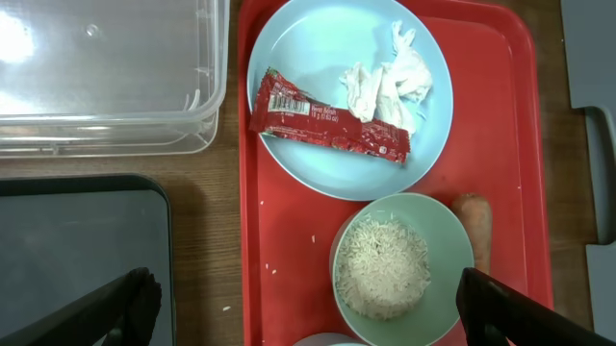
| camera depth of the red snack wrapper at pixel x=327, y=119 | 246 millimeters |
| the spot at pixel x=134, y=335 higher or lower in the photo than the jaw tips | lower |
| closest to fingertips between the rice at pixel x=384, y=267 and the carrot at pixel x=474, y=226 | the rice |
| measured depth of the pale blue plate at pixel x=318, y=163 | 266 millimeters |
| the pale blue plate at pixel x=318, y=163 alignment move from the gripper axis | 9 millimeters right, 37 millimeters down |
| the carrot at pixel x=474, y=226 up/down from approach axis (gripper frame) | 88 millimeters down |
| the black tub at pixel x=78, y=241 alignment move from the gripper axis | 168 millimeters left, 73 millimeters down |
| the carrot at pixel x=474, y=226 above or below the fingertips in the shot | above |
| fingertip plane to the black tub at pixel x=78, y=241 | 111 millimeters |
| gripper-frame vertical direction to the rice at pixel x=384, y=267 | down |
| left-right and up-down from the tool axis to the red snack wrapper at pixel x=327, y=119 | 16 millimeters right, 3 millimeters up |
